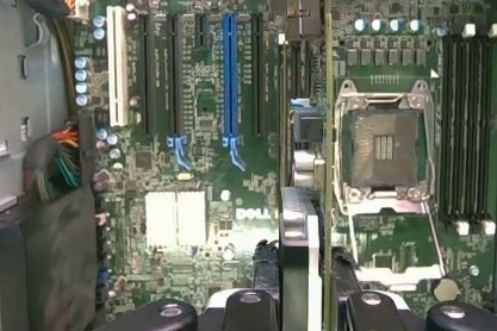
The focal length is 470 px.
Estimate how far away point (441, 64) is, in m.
0.355
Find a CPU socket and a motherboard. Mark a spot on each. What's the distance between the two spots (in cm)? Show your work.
CPU socket: pixel (384, 130), depth: about 35.6 cm
Motherboard: pixel (193, 82), depth: about 35.0 cm
Difference across the image: about 14.8 cm
Depth difference = 35.6 - 35.0 = 0.6 cm
Distance = sqrt(difference across the image^2 + depth difference^2) = sqrt(14.8^2 + 0.6^2) = 14.8 cm
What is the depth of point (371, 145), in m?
0.357
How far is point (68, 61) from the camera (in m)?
0.340
